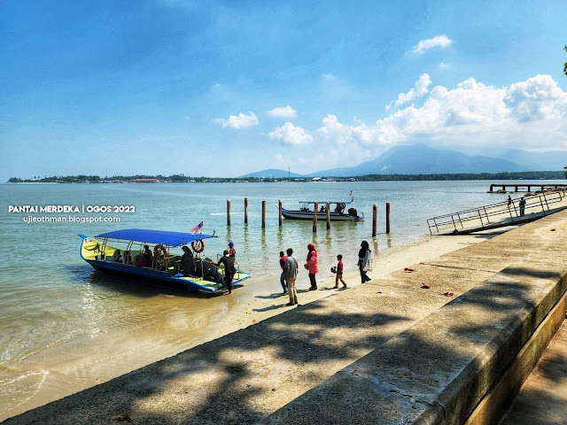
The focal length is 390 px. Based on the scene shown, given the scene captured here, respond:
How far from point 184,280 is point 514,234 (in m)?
11.5

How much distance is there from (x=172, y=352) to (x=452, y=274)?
776cm

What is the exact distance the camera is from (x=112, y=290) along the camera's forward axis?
1694cm

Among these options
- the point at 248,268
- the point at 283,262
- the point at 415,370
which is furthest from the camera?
the point at 248,268

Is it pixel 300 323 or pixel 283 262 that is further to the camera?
pixel 283 262

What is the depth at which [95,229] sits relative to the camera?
133ft

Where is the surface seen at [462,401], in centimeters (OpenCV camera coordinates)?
(106, 112, 228)

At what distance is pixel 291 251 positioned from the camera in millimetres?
12969

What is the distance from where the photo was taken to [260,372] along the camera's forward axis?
114 inches

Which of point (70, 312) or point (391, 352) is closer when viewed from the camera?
point (391, 352)

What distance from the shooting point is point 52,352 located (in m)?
10.7

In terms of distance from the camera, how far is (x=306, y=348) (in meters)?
3.31

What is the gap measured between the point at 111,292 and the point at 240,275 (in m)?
5.66

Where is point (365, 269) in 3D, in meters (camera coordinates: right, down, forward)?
(3.05, 2.13, 14.35)

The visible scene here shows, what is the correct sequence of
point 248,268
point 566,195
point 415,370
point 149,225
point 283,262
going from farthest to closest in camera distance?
1. point 566,195
2. point 149,225
3. point 248,268
4. point 283,262
5. point 415,370

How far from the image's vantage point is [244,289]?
53.2 feet

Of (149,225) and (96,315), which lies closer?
(96,315)

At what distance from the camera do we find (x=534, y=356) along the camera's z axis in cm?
365

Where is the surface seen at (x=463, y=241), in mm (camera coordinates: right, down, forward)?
(11608, 1854, 24812)

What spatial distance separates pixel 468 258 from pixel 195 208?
65.8m

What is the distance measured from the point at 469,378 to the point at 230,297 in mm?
13466

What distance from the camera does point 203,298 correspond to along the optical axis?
50.0 ft

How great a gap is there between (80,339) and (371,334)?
1087 cm
